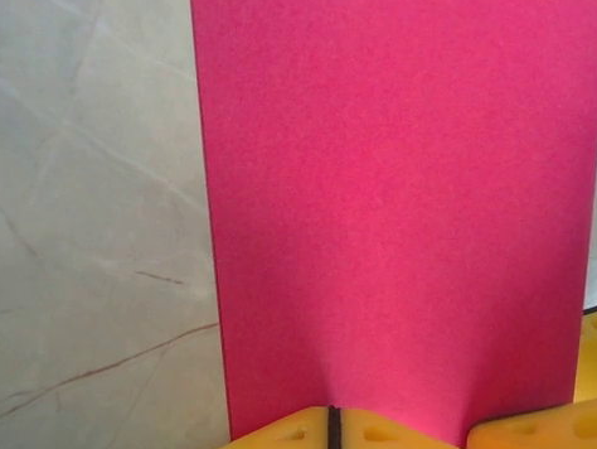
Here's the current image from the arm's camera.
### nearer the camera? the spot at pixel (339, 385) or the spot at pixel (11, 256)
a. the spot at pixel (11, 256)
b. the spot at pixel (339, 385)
a.

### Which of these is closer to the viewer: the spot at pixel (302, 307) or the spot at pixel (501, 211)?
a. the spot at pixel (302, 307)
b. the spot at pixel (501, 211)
a.

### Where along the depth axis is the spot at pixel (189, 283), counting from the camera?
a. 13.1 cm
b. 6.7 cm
b.

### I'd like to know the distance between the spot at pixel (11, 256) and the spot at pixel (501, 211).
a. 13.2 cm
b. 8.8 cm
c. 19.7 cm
b.

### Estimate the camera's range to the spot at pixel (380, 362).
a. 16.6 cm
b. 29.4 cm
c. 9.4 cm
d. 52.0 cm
c.

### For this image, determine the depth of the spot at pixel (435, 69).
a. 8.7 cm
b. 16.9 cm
a.

